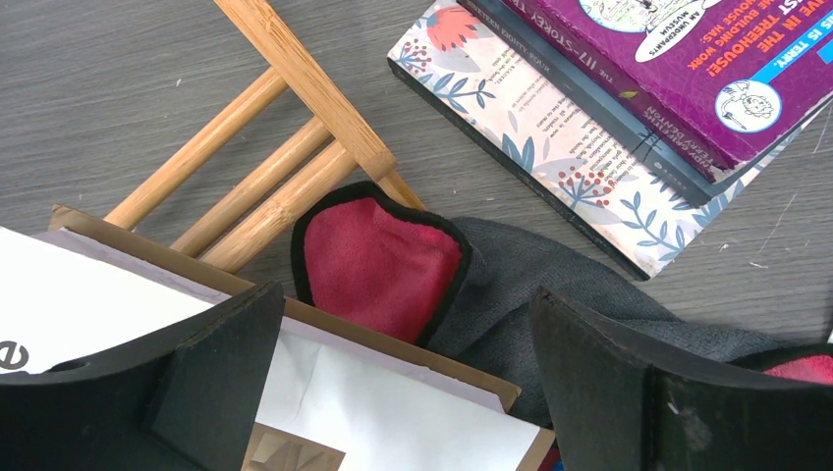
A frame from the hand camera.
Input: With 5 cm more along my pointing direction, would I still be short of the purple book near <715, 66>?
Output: yes
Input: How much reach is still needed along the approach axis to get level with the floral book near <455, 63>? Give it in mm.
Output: Still 156 mm.
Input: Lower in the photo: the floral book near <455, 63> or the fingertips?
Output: The fingertips are lower in the photo.
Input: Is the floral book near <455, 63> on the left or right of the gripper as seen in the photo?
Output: Right, no doubt.
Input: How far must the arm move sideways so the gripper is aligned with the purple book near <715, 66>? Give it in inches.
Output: For the purple book near <715, 66>: 5.2 in right.
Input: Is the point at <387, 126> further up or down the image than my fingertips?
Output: In the image, the point at <387, 126> appears further up.
